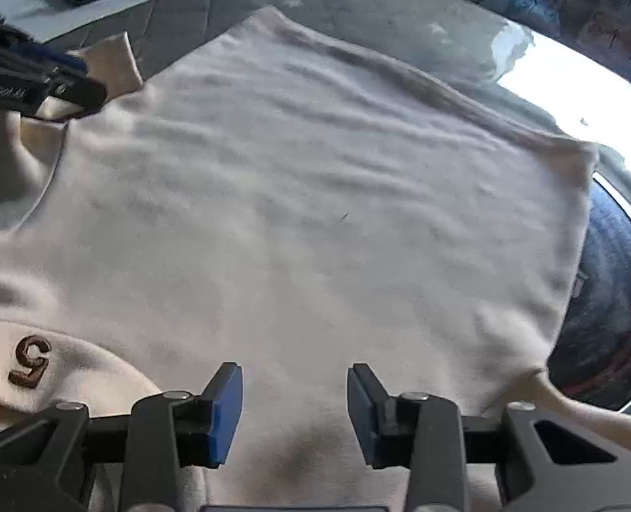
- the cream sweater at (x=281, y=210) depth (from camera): 24 centimetres.
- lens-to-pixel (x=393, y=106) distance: 31 centimetres.
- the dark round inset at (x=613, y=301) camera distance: 23 centimetres.
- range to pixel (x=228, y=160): 26 centimetres.
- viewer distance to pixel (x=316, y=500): 15 centimetres.
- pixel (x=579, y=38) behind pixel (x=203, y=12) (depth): 93 centimetres.
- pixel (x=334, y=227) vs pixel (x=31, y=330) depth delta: 7 centimetres.
